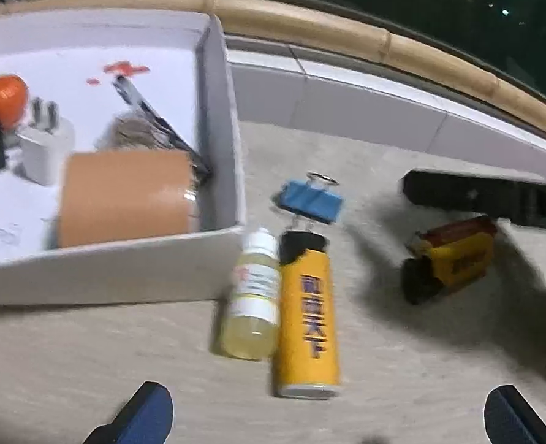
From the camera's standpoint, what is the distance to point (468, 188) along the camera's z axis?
14.7 centimetres

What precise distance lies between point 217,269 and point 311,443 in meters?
0.07

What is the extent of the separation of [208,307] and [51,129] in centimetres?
12.1

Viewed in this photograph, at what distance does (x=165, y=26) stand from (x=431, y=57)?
1.037 ft

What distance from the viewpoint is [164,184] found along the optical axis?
125mm

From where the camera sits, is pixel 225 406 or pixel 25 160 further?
pixel 25 160

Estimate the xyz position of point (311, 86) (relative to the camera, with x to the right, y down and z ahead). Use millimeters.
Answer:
(37, -147, 388)

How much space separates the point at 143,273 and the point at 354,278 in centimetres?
10.2

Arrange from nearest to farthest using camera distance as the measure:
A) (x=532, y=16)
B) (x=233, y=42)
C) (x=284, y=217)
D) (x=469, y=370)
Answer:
1. (x=469, y=370)
2. (x=284, y=217)
3. (x=233, y=42)
4. (x=532, y=16)

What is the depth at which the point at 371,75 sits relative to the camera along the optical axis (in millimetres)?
433

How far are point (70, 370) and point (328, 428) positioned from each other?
10.1cm

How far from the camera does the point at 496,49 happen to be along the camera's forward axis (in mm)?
488

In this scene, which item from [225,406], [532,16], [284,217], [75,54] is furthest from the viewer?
[532,16]

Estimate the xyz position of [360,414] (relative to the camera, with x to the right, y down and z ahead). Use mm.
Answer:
(33, 75, 132)

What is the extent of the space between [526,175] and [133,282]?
16.10 inches

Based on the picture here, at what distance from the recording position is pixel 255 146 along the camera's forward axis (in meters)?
0.24

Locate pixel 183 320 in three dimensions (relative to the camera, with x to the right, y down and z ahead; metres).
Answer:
(-0.037, 0.038, 0.146)

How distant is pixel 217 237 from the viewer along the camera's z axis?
0.12 metres

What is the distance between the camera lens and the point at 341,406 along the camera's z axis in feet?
0.43

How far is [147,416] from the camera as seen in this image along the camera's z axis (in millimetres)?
90

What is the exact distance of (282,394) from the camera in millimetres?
129

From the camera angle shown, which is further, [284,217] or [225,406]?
[284,217]

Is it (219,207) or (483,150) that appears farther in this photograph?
(483,150)
